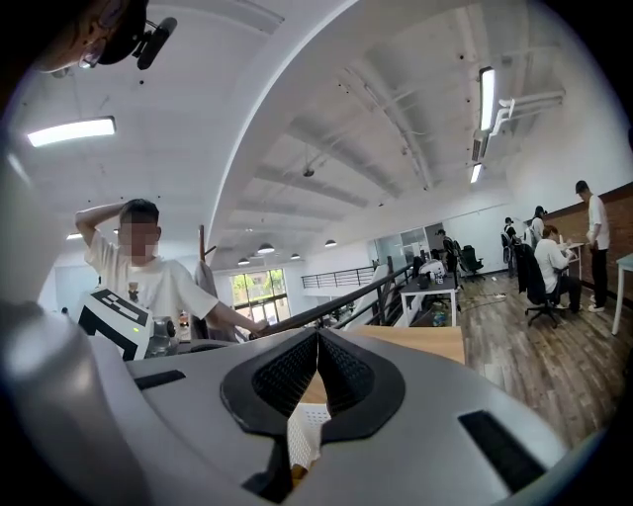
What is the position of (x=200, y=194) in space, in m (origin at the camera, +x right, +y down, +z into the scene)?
(-2.625, -1.344, 2.668)

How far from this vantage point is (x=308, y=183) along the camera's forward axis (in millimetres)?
3680

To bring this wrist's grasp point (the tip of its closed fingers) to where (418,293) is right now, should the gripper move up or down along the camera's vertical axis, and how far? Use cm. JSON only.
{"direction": "down", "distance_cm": 47.6}

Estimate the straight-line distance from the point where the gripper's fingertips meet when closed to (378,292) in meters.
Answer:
1.886

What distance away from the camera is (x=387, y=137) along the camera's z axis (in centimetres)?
230.3

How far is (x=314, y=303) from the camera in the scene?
673.7 centimetres

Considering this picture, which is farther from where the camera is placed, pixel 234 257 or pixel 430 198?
pixel 234 257

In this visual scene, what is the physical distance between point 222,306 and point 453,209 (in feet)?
20.767

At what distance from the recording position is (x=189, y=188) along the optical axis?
7.796ft

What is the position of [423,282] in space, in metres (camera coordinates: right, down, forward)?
(1.452, 0.382, 1.783)

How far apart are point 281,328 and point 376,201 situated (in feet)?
18.938

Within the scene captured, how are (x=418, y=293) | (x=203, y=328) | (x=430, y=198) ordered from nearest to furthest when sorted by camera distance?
(x=203, y=328), (x=418, y=293), (x=430, y=198)

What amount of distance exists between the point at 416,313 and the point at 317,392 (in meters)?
2.787

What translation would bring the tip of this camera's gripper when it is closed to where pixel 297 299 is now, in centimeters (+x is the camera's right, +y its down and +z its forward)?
(-92.3, 196.2, 626.8)

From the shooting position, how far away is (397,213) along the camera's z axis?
5173 mm

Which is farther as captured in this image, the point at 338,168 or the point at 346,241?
the point at 346,241

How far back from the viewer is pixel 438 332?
748 mm

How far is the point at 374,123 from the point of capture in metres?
1.947

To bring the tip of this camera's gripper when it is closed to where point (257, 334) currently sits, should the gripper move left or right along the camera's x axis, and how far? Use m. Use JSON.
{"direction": "left", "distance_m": 0.346}

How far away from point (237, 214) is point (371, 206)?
15.623 feet

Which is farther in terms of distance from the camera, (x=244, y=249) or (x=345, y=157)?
(x=244, y=249)

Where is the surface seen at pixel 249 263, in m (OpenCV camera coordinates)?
(-2.873, 0.376, 5.906)

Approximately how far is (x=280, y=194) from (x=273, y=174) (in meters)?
0.833

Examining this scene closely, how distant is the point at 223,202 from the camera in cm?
129.7

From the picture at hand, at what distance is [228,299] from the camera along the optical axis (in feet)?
17.805

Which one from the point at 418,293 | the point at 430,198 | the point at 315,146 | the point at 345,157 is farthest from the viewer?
the point at 430,198

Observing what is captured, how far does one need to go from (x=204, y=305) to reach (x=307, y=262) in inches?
248.54
